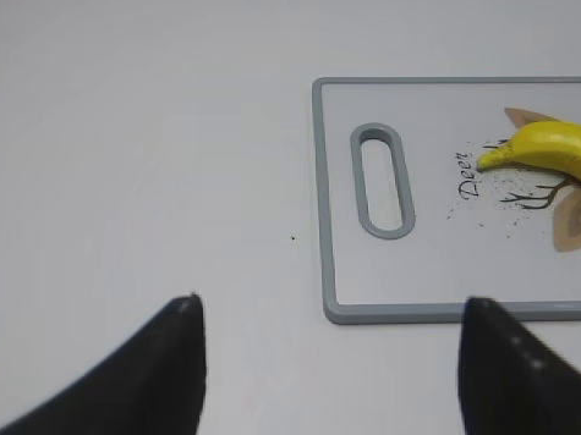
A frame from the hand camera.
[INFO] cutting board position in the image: <332, 274>
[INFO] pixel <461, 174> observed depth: 0.44 m.
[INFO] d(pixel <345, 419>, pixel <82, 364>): 0.16 m.
